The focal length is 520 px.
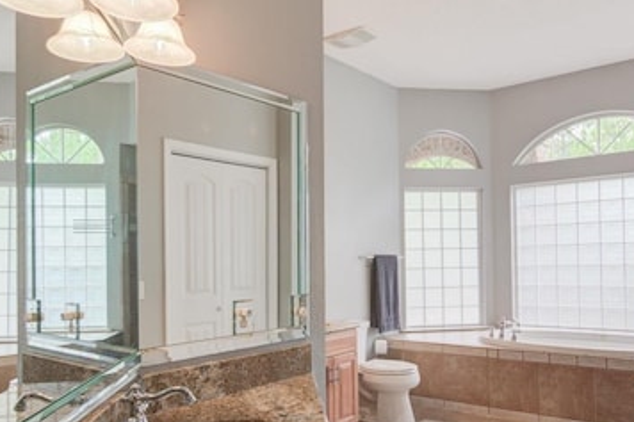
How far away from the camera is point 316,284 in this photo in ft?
7.28

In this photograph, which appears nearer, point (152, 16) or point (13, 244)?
point (13, 244)

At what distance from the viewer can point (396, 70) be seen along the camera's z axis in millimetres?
4725

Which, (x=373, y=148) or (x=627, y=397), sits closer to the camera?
(x=627, y=397)

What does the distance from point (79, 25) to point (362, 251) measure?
11.4 ft

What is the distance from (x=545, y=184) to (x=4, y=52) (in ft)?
15.5

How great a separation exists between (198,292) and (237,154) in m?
0.56

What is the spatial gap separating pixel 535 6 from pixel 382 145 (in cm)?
181

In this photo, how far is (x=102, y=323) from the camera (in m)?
1.49

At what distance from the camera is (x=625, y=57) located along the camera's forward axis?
4.36 meters

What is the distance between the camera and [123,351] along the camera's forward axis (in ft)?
5.11

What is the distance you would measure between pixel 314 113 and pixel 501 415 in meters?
3.03

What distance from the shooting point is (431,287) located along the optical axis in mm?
5014

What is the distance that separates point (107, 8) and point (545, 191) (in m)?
4.35

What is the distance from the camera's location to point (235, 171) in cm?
207

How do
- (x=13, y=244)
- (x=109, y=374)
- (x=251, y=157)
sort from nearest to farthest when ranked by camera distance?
1. (x=13, y=244)
2. (x=109, y=374)
3. (x=251, y=157)

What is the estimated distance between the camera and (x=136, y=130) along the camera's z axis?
66.3 inches

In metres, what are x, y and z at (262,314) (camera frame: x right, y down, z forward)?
(-0.21, 0.41, 2.07)

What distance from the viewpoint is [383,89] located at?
16.5 feet

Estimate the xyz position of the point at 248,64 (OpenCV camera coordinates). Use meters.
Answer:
(-0.25, -0.55, 2.09)

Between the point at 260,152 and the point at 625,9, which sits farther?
the point at 625,9

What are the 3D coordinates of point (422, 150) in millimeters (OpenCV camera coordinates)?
(1088, -598, 5194)

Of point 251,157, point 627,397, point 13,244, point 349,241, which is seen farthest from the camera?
point 349,241
